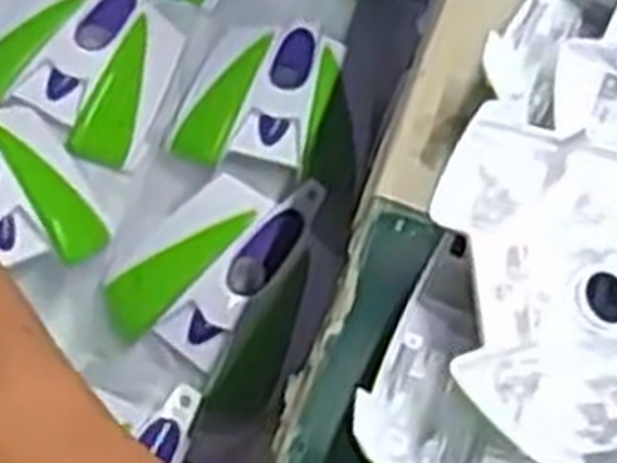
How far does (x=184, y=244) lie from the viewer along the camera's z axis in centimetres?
58.9

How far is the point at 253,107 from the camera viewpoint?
2.084ft

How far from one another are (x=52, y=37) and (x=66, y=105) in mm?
36

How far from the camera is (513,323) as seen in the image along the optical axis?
373 mm

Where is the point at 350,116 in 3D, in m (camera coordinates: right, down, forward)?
(0.021, -0.058, 0.656)

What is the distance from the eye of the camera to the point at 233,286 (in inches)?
23.27

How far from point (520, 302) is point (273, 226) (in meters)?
0.235

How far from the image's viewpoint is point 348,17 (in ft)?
2.325

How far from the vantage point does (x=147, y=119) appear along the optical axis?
0.652 meters

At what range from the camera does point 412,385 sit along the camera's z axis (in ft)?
1.253

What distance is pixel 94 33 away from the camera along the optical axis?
64.3cm

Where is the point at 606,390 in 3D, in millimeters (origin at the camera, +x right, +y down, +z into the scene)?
(84, 45, 377)

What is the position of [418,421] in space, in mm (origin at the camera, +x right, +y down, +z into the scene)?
(32, 55, 381)

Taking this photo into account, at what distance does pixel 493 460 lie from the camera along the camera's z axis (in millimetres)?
368
